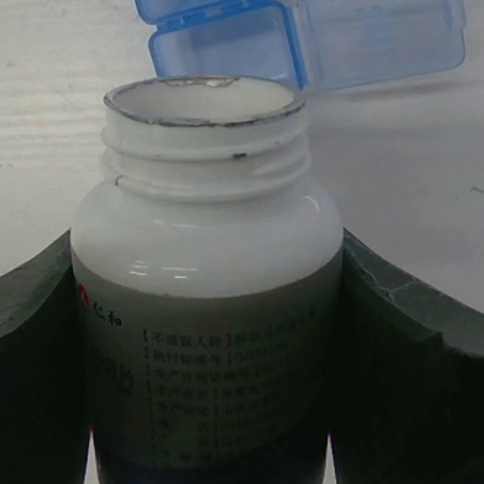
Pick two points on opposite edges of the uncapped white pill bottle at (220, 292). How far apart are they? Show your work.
Real size ≈ 4.5 cm
Opposite edges: (78, 292), (337, 292)
Size in the image = 337 - 78 = 259 px
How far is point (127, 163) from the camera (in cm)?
9.0
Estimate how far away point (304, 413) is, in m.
0.10
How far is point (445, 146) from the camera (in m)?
0.18
